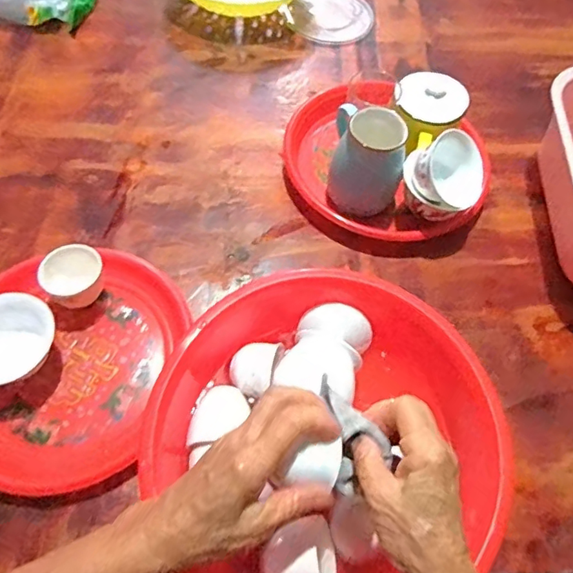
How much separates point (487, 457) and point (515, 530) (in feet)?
0.362

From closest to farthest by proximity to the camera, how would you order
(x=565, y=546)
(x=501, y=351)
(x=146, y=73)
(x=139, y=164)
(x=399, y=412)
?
(x=399, y=412) < (x=565, y=546) < (x=501, y=351) < (x=139, y=164) < (x=146, y=73)

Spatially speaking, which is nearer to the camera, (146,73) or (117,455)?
(117,455)

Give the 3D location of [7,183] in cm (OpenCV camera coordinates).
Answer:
(-32.8, -12.3, 60.3)

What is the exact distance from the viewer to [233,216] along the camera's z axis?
1.982ft

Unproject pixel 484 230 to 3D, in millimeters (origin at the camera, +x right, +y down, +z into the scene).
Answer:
(241, -70, 619)

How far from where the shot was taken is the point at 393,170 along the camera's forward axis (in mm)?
551

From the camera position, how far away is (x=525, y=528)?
47.1 cm

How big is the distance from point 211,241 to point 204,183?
0.082 metres

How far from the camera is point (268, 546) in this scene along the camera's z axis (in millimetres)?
416

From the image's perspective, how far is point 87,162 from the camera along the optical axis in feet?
2.045

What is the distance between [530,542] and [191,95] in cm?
63.3

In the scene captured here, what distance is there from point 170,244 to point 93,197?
11.3 centimetres

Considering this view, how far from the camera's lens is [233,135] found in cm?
65.8

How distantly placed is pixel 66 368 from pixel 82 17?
0.538 metres

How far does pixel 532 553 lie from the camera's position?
0.461 meters

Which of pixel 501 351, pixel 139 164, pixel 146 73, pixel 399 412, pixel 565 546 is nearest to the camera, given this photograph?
pixel 399 412

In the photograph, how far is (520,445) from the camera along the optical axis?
0.499 meters

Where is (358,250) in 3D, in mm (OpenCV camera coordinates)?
(83, -43, 595)

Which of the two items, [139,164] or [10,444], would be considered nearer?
[10,444]

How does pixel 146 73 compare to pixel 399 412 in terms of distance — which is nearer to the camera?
pixel 399 412

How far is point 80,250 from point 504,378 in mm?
445

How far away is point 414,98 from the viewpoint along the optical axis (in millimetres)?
588
